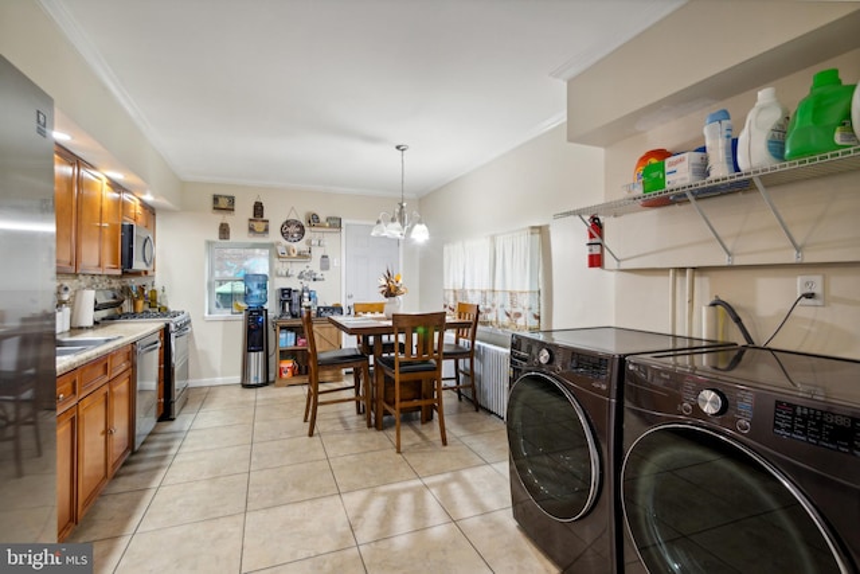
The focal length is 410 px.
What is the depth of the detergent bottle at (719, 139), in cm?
167.3
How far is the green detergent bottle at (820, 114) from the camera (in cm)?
132.5
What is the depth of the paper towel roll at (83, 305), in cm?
288.9
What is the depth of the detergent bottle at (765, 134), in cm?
148.2
